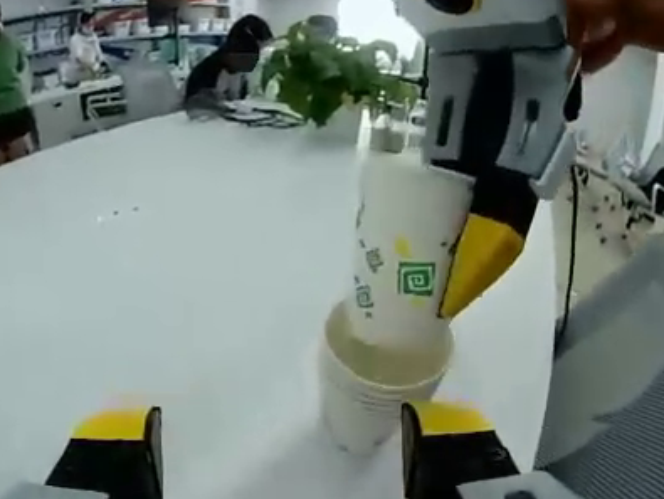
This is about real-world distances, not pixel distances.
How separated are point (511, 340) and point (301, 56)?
720 mm

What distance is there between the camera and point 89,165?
647 mm

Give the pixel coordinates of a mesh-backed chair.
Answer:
(654, 412)

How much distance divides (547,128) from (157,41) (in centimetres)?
562.6

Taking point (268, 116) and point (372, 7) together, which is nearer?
point (268, 116)

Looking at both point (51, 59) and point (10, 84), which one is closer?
point (10, 84)

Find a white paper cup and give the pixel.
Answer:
(375, 387)

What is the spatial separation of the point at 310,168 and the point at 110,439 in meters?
0.671

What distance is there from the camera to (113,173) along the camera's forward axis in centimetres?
61.1

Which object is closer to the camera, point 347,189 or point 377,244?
point 377,244

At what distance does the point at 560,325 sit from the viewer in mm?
395

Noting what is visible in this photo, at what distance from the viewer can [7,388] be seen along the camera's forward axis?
0.199m

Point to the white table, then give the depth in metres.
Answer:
(100, 279), 0.348 metres

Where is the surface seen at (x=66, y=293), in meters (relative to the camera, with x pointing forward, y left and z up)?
(0.317, 0.295, -0.052)

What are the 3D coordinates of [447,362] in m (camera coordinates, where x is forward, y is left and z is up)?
(0.180, -0.064, -0.060)

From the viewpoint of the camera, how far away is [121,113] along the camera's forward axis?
2.224 meters

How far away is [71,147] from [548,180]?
3.503 feet

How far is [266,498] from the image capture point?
0.635ft

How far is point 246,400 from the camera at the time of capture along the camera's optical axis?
260mm

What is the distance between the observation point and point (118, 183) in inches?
22.61

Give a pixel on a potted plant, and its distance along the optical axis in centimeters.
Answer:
(326, 74), 73.5 centimeters
